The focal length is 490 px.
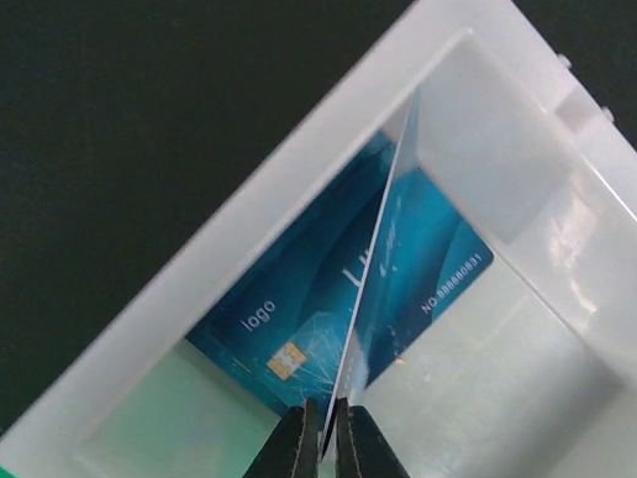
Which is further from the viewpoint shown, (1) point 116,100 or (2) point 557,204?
(1) point 116,100

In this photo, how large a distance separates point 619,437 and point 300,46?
179 mm

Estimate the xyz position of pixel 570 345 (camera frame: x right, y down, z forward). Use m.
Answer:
(0.095, 0.040, 0.178)

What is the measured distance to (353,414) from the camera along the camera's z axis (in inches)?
3.26

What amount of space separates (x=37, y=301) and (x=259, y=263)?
0.074 metres

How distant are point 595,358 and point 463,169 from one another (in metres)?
0.101

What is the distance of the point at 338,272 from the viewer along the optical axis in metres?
0.156

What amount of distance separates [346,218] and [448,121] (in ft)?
0.158

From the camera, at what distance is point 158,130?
0.515 feet

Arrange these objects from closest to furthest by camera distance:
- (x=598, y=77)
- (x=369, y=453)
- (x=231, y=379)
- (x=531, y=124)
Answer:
(x=369, y=453), (x=531, y=124), (x=231, y=379), (x=598, y=77)

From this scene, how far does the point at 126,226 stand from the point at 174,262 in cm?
8.4

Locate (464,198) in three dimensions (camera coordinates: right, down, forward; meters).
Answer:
(0.046, -0.013, 0.153)

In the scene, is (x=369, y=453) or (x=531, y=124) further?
(x=531, y=124)

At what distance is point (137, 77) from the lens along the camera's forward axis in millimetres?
155

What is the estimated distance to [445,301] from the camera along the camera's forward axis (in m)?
0.163

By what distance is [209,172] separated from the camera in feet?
0.524

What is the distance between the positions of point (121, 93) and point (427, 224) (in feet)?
0.348

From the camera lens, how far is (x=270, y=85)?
16.0 centimetres

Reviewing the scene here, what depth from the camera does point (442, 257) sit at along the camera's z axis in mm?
161

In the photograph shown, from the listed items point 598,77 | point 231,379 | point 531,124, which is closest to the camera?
point 531,124

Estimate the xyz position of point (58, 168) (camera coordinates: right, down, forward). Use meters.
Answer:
(-0.082, -0.022, 0.154)

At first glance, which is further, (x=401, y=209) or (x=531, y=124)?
(x=401, y=209)

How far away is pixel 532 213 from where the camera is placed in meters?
0.127
